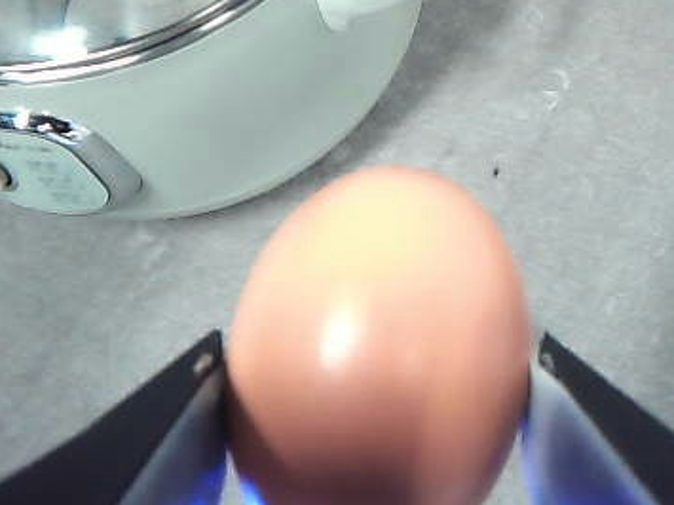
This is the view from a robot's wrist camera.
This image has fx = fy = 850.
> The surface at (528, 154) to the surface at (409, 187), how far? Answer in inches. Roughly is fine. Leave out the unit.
11
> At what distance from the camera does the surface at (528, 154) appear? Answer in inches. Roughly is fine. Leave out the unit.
15
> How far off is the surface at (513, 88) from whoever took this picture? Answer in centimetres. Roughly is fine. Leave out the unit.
41
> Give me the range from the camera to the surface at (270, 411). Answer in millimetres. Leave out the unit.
108
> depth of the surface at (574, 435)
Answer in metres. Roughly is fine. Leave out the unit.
0.10
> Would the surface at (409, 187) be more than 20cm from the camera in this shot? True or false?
false
